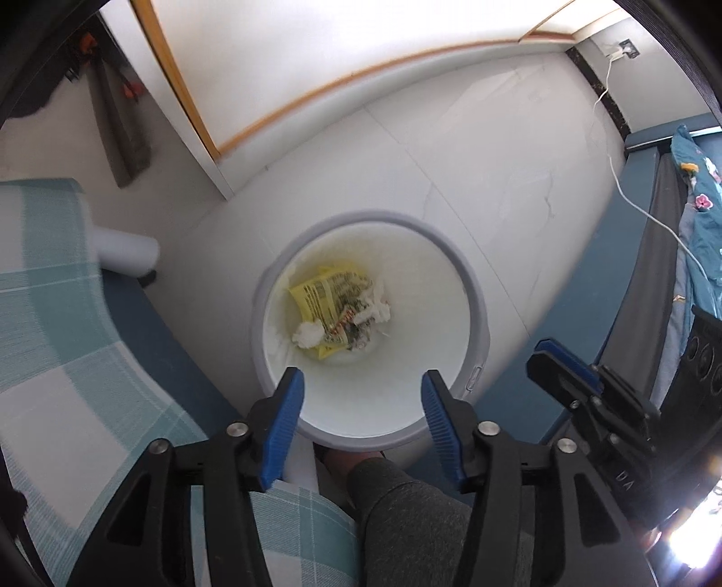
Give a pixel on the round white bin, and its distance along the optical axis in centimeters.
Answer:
(481, 316), 23.2 centimeters

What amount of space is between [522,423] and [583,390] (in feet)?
1.04

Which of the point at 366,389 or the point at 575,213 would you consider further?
the point at 575,213

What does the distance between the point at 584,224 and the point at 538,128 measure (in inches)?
11.65

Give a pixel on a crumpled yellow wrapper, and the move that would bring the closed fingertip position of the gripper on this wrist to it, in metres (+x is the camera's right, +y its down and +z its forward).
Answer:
(323,294), offset (-0.049, -0.054, 0.242)

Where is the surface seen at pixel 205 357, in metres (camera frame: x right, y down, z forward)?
(-0.246, 0.078, 0.391)

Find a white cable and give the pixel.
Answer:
(621, 191)

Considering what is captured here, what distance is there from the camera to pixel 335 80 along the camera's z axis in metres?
0.27

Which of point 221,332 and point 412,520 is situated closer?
point 412,520

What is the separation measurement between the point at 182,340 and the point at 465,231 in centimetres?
52.3

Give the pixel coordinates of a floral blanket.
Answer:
[700, 217]

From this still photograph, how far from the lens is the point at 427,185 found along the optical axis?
0.45 meters

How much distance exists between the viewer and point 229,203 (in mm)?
383

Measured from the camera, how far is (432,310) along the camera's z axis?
30.5cm

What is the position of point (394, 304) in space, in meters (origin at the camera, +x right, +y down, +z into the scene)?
(0.050, -0.006, 0.410)

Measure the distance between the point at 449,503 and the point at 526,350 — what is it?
0.40 meters

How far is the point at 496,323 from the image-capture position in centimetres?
50.4

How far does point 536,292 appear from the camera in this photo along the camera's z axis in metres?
0.53

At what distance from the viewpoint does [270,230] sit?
0.40 metres

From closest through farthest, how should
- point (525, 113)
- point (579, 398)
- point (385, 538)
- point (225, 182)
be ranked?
1. point (579, 398)
2. point (385, 538)
3. point (225, 182)
4. point (525, 113)

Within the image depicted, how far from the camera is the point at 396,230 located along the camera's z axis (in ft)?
0.77

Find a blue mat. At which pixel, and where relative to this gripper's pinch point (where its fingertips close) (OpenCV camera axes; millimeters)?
[519, 407], offset (264, 129, 256)
